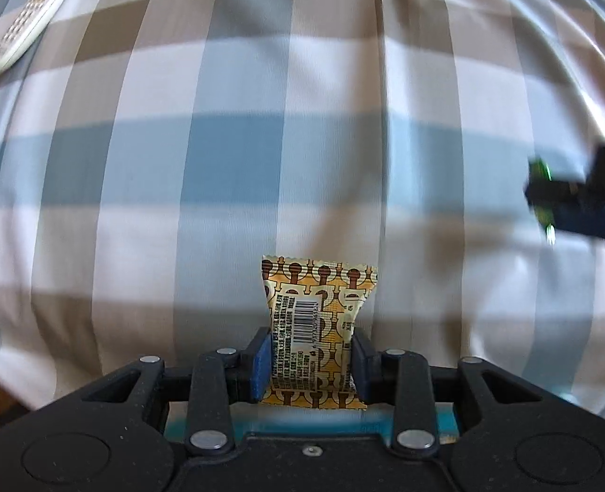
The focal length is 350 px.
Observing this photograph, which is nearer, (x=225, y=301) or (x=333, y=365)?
(x=333, y=365)

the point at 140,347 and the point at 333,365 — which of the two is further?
the point at 140,347

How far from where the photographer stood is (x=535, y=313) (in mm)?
202

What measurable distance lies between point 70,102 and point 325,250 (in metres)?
0.235

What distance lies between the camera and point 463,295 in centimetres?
20.3

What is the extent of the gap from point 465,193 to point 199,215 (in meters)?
0.171

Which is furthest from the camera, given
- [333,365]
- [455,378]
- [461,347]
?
[461,347]

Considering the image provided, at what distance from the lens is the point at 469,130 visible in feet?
0.696

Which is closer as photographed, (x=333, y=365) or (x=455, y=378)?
(x=455, y=378)

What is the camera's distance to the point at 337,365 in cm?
13.9

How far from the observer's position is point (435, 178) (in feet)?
0.689

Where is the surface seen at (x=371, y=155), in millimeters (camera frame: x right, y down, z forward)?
(42, -55, 206)

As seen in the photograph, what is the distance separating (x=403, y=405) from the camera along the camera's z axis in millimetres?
70

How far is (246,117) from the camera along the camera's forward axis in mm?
216

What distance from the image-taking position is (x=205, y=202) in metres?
0.212

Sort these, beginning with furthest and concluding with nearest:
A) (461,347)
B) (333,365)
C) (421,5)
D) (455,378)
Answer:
(421,5) → (461,347) → (333,365) → (455,378)

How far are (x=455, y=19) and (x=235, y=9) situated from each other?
174mm

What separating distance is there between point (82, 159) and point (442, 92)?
0.863ft

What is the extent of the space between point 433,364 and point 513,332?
0.209ft

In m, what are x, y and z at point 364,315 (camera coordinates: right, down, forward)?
(0.034, 0.038, 0.189)

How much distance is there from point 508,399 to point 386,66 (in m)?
0.211

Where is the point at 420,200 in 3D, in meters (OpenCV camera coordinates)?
(0.073, -0.028, 0.208)

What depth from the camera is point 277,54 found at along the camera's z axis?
0.219 meters
